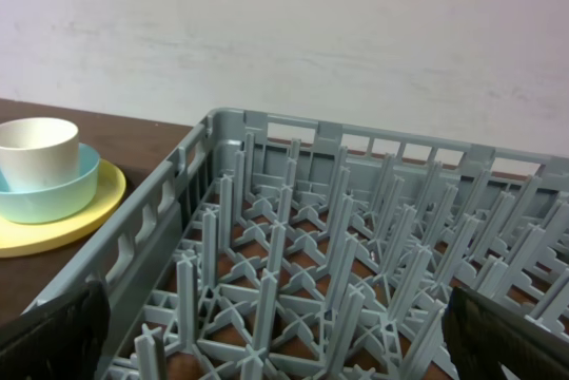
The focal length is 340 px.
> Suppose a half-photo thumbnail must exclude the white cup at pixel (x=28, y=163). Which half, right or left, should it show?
right
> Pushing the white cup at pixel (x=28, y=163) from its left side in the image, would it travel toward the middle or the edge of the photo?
the middle
